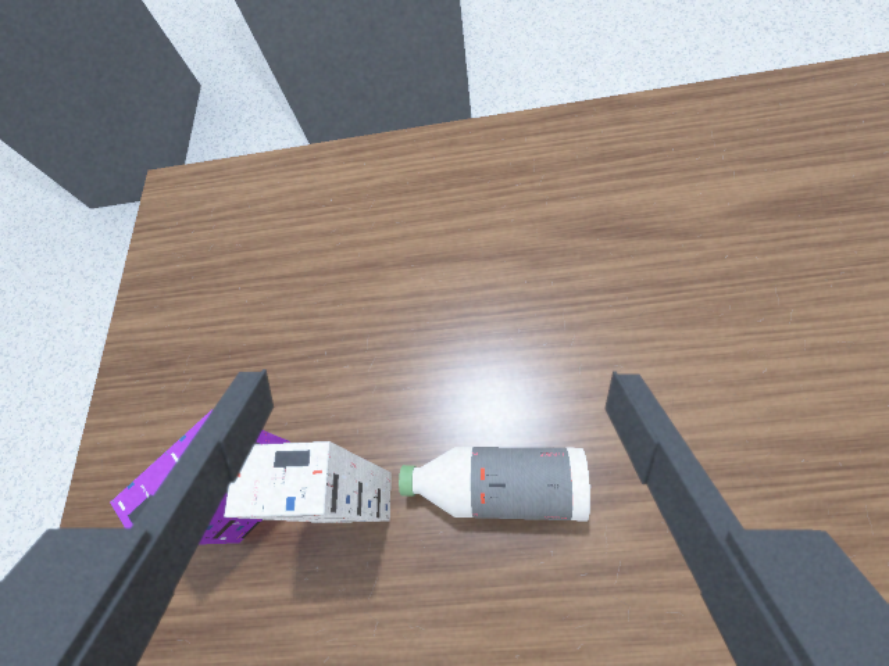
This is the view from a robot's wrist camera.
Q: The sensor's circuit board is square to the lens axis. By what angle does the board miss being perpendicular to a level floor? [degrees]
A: 65
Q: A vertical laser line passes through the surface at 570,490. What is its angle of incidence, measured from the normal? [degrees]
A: 16
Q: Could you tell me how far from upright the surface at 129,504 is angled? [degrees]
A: 90
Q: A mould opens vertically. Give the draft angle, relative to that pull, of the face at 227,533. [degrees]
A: 0
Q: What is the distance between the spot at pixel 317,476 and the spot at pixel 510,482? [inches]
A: 7.2
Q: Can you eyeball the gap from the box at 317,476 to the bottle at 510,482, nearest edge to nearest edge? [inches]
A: 0.8
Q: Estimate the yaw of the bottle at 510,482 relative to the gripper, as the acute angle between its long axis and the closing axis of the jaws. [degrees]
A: 2
